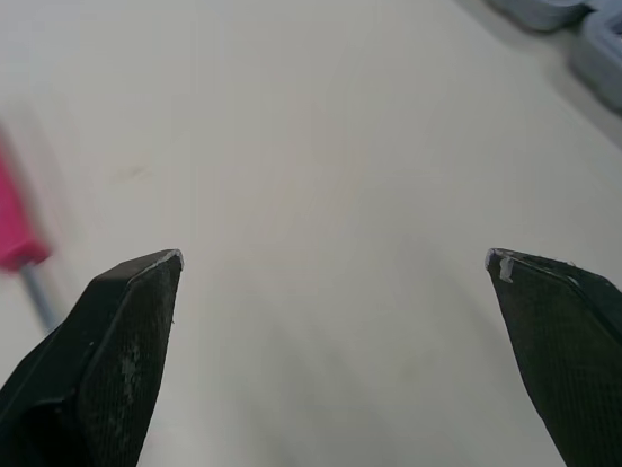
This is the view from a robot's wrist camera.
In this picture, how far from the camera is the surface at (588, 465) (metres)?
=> 0.070 m or so.
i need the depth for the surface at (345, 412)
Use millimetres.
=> Estimated at 153 mm.
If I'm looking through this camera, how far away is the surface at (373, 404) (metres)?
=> Looks like 0.154 m.
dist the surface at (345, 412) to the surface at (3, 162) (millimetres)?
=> It comes to 173 mm.
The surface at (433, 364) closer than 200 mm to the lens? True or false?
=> true
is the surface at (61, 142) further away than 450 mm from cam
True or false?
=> false
